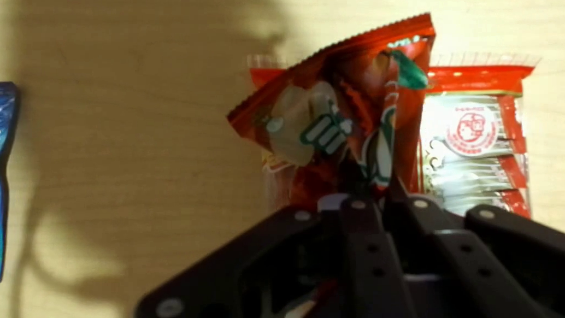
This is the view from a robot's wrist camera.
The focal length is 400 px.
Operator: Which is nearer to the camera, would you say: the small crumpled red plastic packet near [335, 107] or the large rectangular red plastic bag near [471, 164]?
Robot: The small crumpled red plastic packet
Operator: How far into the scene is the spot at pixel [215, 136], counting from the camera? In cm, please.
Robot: 23.6 centimeters
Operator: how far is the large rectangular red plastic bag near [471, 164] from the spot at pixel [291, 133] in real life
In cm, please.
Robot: 9.8 centimeters
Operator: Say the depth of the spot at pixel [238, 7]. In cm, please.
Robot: 24.2 centimeters
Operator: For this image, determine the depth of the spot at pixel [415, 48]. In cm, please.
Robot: 14.8 centimeters
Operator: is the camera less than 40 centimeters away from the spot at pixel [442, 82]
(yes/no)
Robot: Yes
